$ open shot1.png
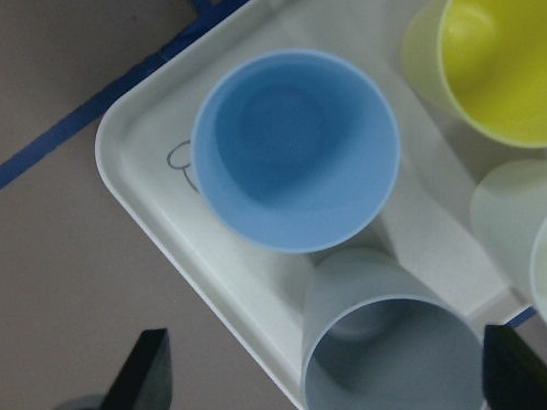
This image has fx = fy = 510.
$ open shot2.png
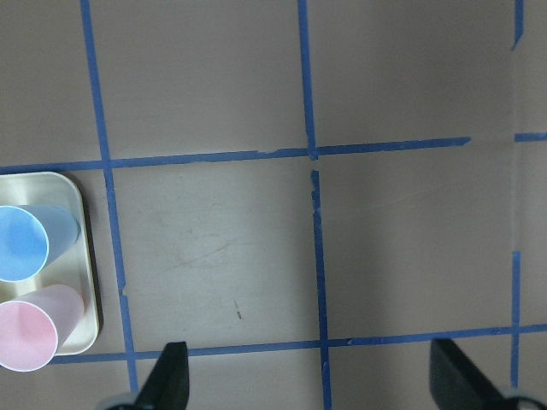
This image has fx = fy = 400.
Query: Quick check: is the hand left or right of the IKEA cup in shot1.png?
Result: Left
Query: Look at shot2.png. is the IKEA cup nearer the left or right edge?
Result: Left
